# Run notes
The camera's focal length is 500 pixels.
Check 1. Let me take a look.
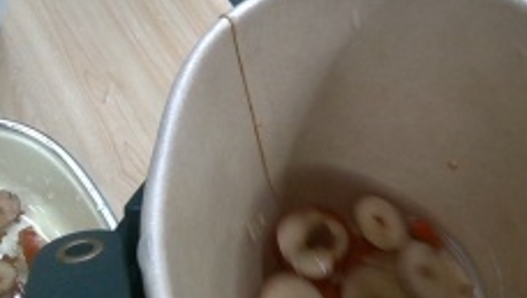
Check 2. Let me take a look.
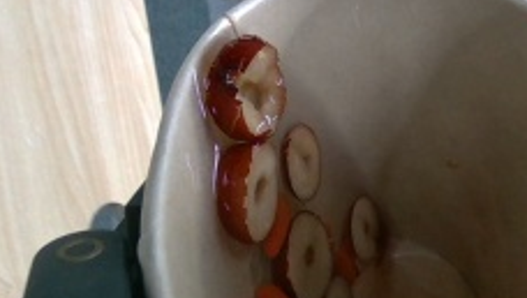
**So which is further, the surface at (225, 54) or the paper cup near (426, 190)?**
The paper cup near (426, 190) is deeper.

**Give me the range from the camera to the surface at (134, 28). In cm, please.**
The surface at (134, 28) sits about 49.7 centimeters away.

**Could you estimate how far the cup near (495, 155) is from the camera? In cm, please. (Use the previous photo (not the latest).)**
Depth: 10.7 centimeters.

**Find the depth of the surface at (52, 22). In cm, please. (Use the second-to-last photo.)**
About 43.1 centimeters from the camera.

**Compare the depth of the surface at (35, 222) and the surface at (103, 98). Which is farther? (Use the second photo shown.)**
The surface at (103, 98) sits farther back.

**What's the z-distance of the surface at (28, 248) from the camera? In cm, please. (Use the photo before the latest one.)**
I'd say 21.5 centimeters.

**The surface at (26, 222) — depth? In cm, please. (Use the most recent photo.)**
It's 38.7 centimeters away.

